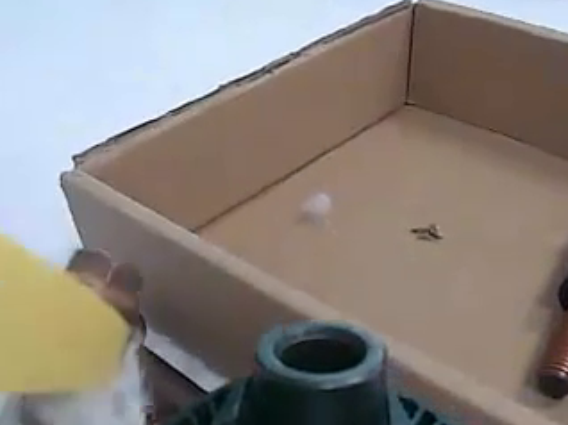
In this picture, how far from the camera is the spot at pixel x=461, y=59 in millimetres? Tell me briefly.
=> Approximately 320 millimeters.
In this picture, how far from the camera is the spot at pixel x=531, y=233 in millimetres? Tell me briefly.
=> Approximately 276 millimeters.
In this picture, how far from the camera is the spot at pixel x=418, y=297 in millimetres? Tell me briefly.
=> Approximately 257 millimeters.
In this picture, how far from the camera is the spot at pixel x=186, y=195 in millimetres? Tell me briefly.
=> Approximately 282 millimeters.
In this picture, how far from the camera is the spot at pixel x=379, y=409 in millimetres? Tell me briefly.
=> Approximately 116 millimeters.
